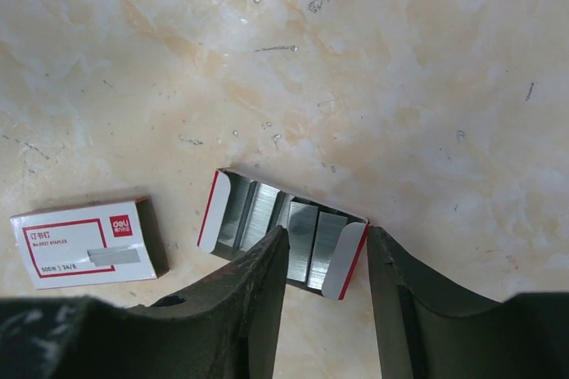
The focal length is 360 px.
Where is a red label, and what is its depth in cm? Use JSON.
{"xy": [119, 221], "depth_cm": 16.1}
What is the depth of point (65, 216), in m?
0.164
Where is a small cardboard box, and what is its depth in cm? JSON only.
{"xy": [88, 244], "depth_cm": 16.5}
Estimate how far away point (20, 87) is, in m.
0.165
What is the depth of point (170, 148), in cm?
16.3
